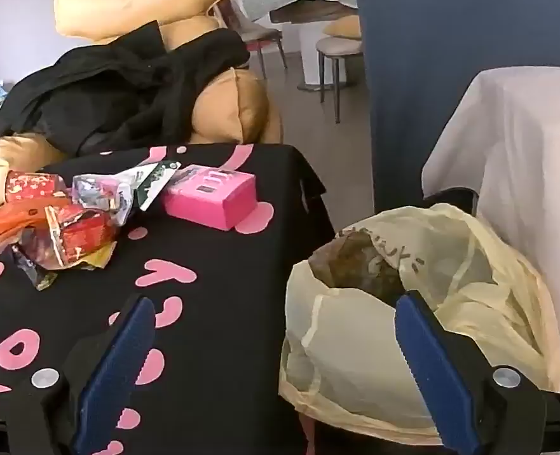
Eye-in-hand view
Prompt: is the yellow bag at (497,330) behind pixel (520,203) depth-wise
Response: no

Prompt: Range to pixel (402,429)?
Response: around 25.2cm

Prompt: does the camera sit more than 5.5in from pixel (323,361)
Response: yes

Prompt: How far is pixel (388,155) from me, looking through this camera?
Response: around 58.2cm

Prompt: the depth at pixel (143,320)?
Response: around 10.2cm

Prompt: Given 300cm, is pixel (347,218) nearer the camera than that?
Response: yes

